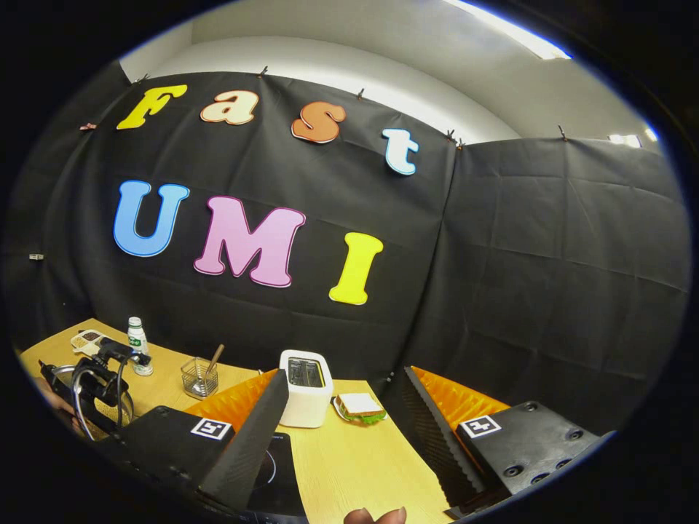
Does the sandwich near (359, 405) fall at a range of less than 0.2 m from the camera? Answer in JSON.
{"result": false}
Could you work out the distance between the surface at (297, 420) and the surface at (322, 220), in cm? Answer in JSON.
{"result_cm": 78.3}
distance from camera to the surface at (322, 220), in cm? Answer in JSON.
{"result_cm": 91.5}
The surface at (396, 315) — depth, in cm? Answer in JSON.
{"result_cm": 104.4}
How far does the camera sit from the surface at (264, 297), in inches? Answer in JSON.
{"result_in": 33.1}
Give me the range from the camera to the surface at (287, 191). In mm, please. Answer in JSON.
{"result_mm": 864}
